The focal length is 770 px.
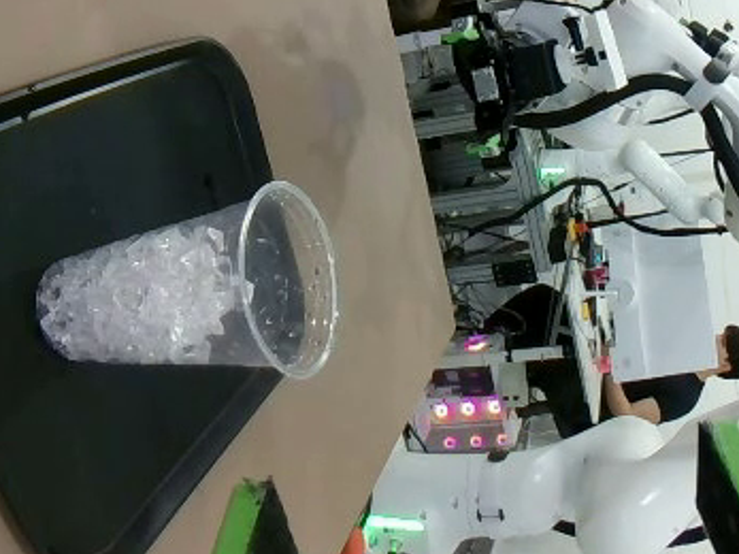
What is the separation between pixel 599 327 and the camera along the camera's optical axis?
111.72 inches

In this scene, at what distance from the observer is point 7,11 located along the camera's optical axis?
38.1cm

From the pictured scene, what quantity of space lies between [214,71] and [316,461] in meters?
0.349

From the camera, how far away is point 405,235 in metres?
0.948

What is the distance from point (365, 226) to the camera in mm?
828

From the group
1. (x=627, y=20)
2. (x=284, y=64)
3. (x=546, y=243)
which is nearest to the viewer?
(x=284, y=64)

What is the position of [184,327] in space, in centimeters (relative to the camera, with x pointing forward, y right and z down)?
(35.5, -8.8, 2.3)

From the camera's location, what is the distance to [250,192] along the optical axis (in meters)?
0.614

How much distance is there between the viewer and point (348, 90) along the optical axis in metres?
0.811

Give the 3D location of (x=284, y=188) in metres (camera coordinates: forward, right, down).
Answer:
(0.353, -0.040, -0.041)

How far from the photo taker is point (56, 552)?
389mm

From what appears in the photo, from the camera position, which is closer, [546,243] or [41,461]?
[41,461]

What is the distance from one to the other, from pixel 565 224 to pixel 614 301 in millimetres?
340

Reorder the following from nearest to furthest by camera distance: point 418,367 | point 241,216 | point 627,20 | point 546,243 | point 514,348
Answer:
point 241,216
point 627,20
point 418,367
point 546,243
point 514,348

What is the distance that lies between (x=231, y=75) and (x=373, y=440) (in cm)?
41.2

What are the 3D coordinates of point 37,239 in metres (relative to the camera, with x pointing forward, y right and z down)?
(0.402, -0.186, -0.020)

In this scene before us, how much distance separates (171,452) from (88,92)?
0.238 m

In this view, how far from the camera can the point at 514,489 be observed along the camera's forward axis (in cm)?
93.6

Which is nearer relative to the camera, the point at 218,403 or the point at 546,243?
the point at 218,403

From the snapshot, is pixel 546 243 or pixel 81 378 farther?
pixel 546 243

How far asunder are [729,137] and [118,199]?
62.5cm

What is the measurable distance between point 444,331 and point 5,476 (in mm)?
772

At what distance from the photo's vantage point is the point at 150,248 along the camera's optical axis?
1.194 feet
